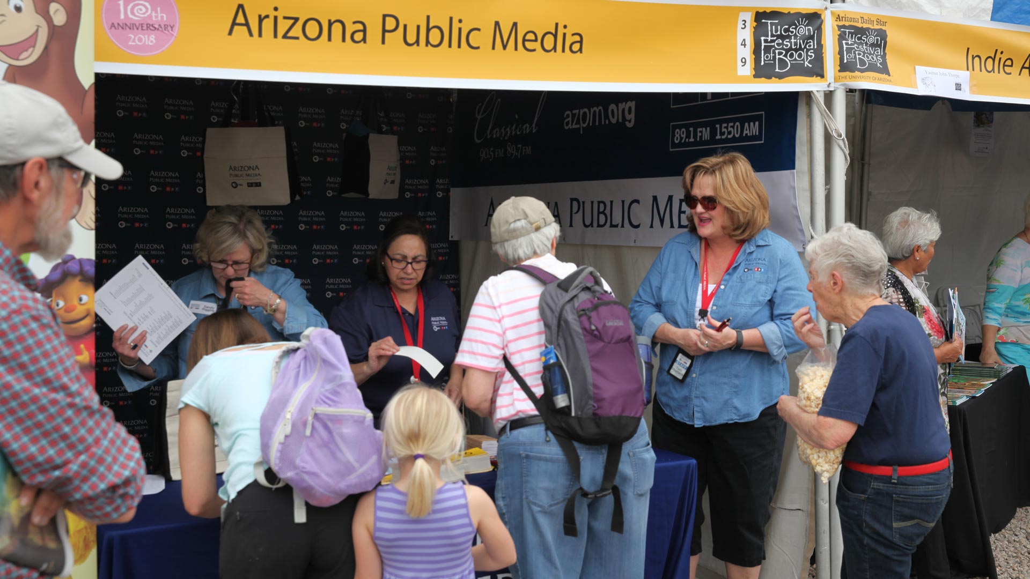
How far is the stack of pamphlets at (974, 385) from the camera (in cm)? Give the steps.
Endpoints: (949, 370), (1012, 369)
Real size ≈ 30.6 cm
Size in the image = √((1012 - 949)² + (370 - 369)²) = 63 px
Focal length ≈ 840 px
Distance = focal length × real size / size in the image = 840 × 30.6 / 63 = 408.0 cm
